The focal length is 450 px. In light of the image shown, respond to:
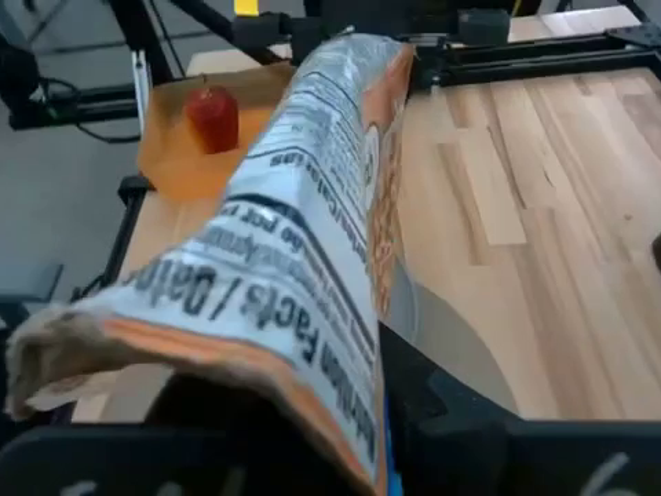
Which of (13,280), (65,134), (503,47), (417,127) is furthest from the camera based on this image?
(65,134)

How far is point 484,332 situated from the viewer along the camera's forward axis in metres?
0.434

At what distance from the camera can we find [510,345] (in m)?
0.424

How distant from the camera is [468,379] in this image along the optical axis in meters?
0.404

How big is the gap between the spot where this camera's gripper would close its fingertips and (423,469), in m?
0.054

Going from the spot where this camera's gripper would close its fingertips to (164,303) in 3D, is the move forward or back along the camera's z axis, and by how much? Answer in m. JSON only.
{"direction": "back", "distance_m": 0.057}

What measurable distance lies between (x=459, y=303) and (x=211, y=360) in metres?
0.433

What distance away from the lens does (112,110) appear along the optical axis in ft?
2.327

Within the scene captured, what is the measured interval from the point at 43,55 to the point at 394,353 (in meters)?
3.406

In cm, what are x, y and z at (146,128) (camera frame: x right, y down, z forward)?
(-24.5, -15.8, 58.6)

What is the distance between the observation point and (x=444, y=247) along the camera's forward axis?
1.644 feet

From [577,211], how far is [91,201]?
6.071 ft

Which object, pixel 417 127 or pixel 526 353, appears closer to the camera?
pixel 526 353

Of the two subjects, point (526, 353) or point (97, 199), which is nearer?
point (526, 353)

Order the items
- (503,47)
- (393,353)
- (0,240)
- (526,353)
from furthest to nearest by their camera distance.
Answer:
(0,240), (503,47), (526,353), (393,353)

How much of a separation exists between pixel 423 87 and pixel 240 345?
2.274 feet

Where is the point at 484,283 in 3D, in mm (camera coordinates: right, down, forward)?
(158, 36, 468)

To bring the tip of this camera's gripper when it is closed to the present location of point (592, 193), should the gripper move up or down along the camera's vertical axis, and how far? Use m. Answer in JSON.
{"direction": "up", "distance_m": 0.082}

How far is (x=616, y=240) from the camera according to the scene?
1.596 ft

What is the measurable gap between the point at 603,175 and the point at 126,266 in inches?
22.82

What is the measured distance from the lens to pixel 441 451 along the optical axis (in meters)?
0.052

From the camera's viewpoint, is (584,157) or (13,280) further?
(13,280)

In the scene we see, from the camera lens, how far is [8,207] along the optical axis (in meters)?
1.870

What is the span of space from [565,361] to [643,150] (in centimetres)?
32.1

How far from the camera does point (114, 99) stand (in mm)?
722

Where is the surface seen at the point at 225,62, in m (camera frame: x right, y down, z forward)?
(-0.177, -0.309, 0.743)

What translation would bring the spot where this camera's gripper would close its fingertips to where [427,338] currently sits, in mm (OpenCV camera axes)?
(86, 67, 321)
